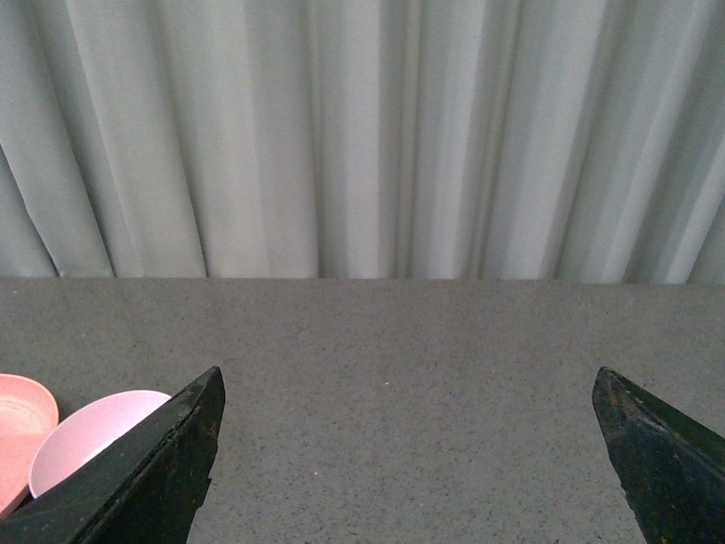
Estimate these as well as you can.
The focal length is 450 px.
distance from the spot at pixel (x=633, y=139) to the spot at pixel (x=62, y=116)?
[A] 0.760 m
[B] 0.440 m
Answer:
A
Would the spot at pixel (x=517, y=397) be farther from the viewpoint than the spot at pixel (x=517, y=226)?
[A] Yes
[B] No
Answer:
B
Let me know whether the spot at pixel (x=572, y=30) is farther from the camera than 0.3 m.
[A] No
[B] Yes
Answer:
B
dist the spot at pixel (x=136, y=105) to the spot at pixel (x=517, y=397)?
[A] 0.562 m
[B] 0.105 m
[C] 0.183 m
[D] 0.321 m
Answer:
A
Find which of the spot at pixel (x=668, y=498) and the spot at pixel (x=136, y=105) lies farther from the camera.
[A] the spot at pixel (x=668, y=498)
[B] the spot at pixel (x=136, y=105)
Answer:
B
